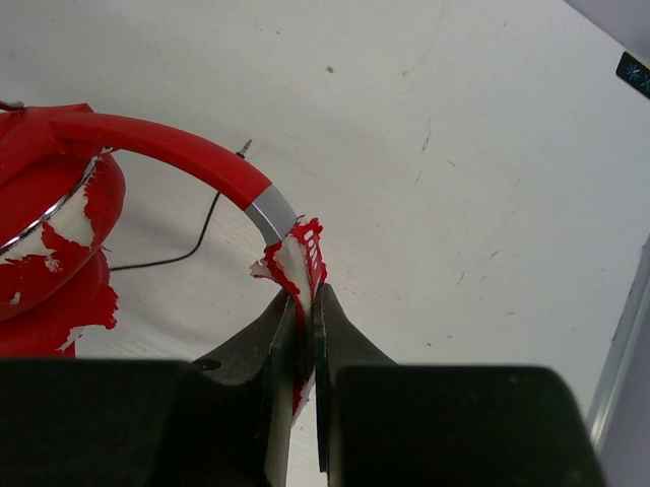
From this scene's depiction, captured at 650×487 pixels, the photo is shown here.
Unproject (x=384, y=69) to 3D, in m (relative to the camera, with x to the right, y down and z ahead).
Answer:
(0.056, -0.171, 0.375)

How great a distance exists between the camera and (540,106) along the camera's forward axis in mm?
412

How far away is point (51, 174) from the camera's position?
125mm

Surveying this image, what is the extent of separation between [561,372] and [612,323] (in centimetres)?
8.3

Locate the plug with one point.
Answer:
[245, 149]

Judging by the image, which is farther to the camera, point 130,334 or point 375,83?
point 375,83

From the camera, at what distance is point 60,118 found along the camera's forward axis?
12.0 centimetres

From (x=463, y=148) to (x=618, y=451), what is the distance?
0.362m

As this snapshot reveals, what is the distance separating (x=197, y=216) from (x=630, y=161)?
1.512 feet

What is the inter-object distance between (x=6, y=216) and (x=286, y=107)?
26.8 cm

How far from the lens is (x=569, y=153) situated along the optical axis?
1.367 feet

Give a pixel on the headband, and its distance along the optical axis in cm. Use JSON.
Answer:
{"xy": [296, 255], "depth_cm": 11.9}

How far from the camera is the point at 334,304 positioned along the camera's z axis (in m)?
0.119

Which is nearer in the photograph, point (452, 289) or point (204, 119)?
point (204, 119)

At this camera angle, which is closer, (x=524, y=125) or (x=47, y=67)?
(x=47, y=67)

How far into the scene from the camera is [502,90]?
0.403 meters

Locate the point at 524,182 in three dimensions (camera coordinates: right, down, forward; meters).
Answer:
(0.203, -0.069, 0.402)

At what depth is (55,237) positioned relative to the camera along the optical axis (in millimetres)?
127

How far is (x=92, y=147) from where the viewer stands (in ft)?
0.410
